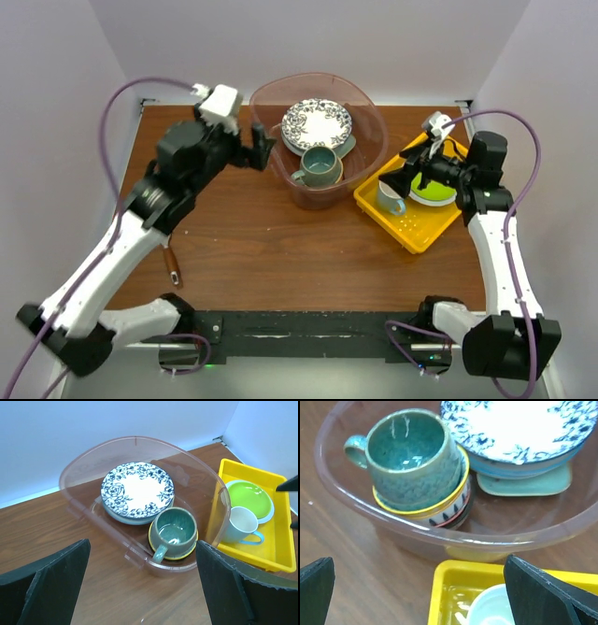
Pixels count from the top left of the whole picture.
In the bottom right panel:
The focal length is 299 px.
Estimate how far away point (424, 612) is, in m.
0.394
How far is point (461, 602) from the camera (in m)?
0.383
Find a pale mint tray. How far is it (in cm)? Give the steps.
Position in the image: (528, 483)
Edges: (481, 488), (572, 477)
Size in pixels = sqrt((572 - 481)^2 + (488 - 477)^2) = 92 px
True size ≈ 12.9 cm
Depth = focal length * true size / size in pixels = 299 * 12.9 / 92 = 41.9 cm
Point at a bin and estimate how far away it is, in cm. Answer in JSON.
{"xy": [347, 500], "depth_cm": 29.4}
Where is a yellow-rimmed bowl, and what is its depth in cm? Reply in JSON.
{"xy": [441, 509], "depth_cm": 34.1}
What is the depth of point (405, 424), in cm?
34.2
